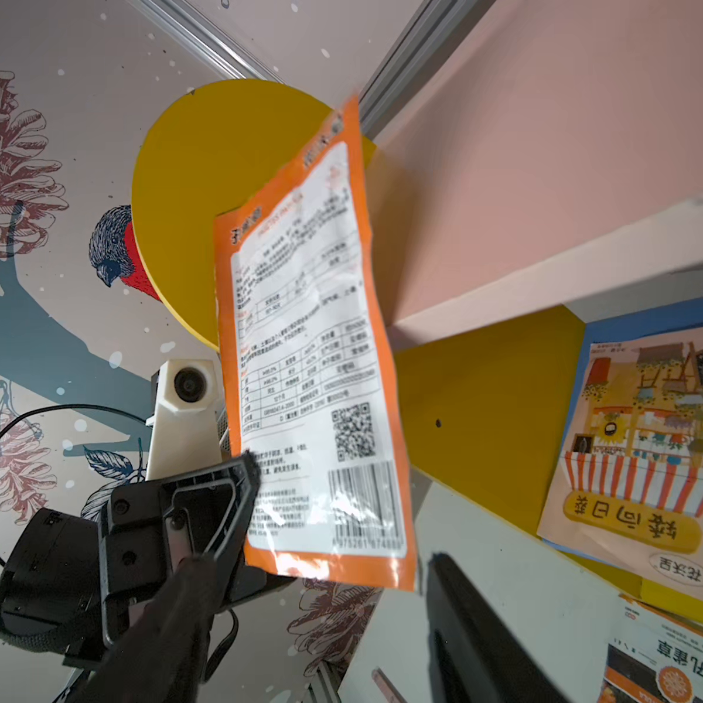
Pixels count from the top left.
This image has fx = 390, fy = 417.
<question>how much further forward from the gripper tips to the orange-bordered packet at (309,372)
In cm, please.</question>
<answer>7.2 cm or so.</answer>
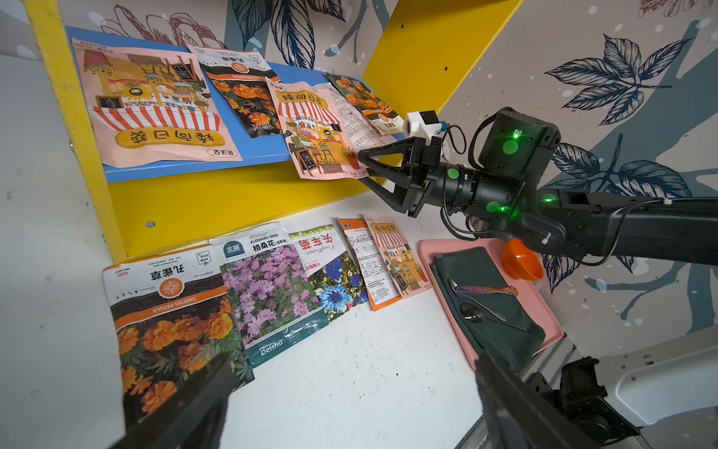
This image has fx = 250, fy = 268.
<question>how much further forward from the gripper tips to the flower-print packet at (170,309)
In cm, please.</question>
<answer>15.1 cm or so.</answer>
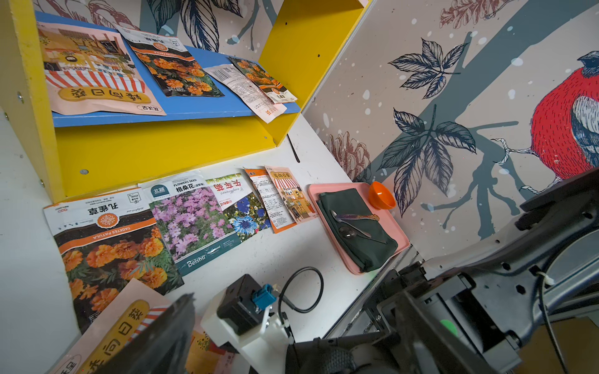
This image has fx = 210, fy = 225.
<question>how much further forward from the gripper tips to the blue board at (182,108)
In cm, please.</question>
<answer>27.8 cm or so.</answer>
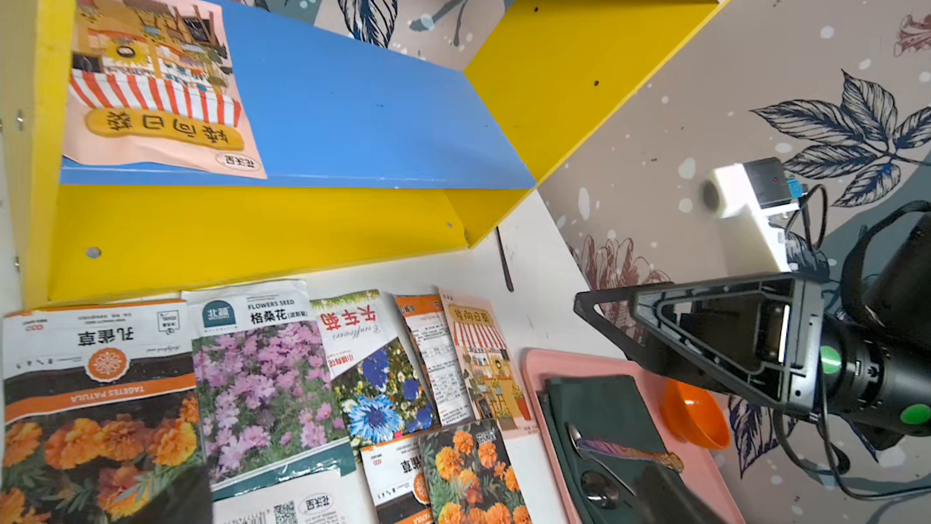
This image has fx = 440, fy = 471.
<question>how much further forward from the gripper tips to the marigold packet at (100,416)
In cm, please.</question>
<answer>14.8 cm or so.</answer>
